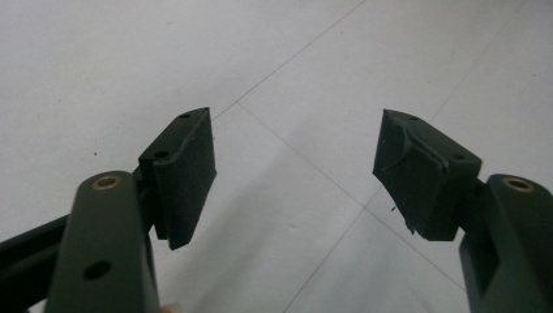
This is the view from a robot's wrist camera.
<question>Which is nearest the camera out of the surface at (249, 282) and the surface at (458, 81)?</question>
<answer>surface at (249, 282)</answer>
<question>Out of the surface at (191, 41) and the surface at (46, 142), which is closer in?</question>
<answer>surface at (46, 142)</answer>
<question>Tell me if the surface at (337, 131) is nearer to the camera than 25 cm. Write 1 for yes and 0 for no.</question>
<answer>1</answer>
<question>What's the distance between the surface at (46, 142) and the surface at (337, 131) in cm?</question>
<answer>15.5</answer>
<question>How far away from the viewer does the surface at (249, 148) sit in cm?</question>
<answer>15.3</answer>
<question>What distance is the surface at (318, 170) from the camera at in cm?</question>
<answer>15.0</answer>
